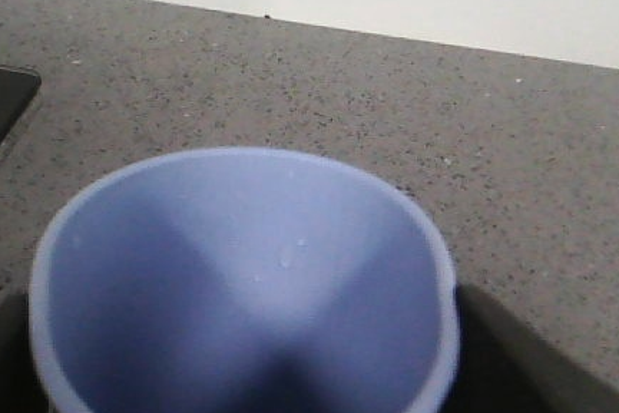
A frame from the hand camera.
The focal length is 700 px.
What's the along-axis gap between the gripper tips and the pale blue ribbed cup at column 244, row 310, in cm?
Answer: 3.8
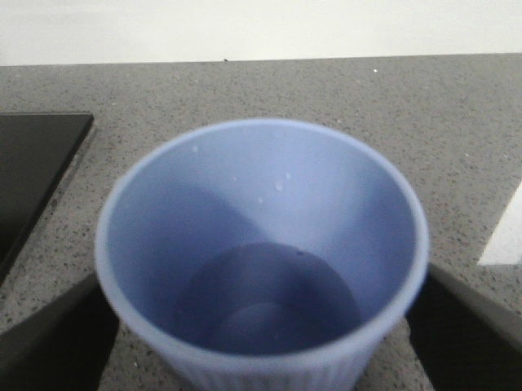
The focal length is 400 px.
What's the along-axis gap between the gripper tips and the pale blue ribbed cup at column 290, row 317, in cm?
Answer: 3.8
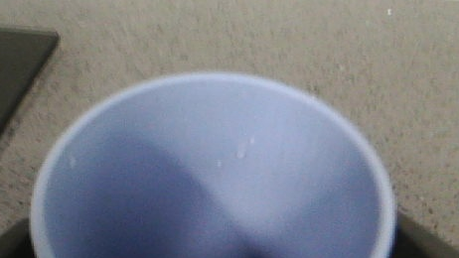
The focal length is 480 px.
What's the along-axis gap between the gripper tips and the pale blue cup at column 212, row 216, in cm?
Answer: 2.9
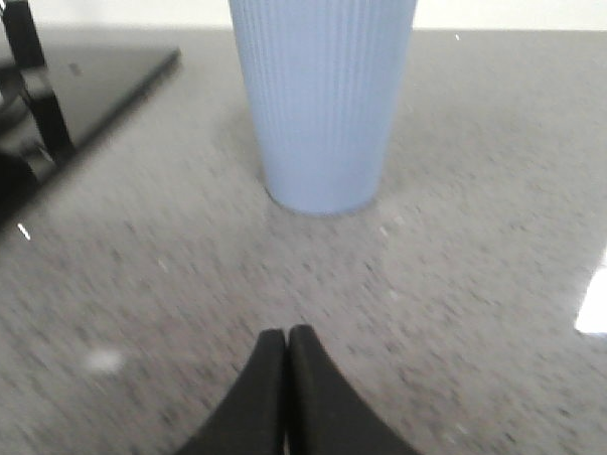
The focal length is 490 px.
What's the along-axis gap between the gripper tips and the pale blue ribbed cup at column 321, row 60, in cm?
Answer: 9.3
